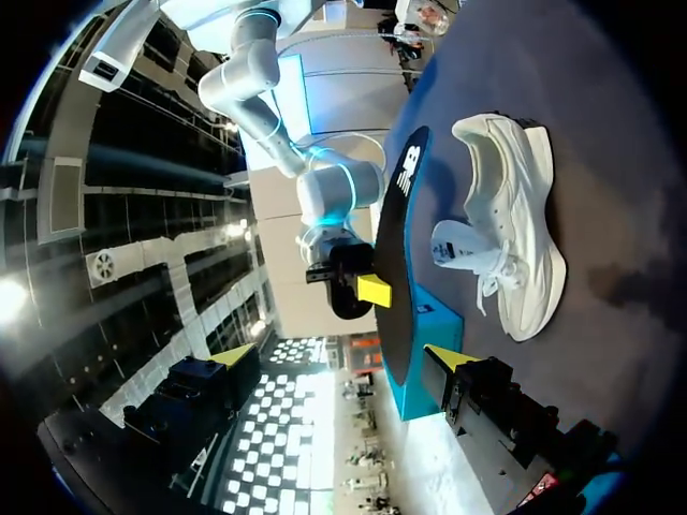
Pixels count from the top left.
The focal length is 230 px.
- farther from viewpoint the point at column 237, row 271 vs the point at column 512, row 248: the point at column 237, row 271
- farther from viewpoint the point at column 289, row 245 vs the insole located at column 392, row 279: the point at column 289, row 245
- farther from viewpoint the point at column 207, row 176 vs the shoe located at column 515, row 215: the point at column 207, row 176
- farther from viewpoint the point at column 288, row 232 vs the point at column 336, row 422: the point at column 336, row 422
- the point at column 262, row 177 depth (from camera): 6.8 ft
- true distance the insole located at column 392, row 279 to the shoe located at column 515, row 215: 0.5 ft
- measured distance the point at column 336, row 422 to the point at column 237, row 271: 18.5 ft
